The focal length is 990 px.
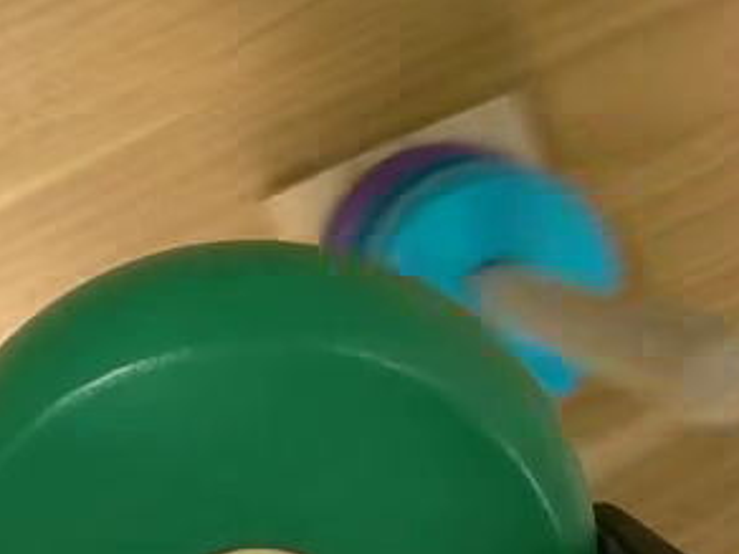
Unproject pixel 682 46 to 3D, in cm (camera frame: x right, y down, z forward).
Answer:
(10.0, -7.5, 33.0)

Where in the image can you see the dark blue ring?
[380,226]

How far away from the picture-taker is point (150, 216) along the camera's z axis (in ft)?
1.01

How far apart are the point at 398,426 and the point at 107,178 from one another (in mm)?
249

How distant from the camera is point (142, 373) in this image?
70mm

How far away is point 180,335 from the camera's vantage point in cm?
7.1

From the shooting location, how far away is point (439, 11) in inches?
12.41

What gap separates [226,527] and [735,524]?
312 millimetres

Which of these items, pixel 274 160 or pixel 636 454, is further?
pixel 636 454

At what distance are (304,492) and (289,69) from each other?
0.821ft

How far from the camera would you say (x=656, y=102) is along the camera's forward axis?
13.00 inches

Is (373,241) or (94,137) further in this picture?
(94,137)

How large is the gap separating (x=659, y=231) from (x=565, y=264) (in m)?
0.10

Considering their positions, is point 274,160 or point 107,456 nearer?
point 107,456

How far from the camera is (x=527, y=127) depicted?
32.4 centimetres

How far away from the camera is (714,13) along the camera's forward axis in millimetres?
330

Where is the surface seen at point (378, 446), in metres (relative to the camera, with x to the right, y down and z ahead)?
(0.000, 0.012, 0.073)

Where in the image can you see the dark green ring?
[264, 385]

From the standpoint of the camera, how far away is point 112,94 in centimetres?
30.1
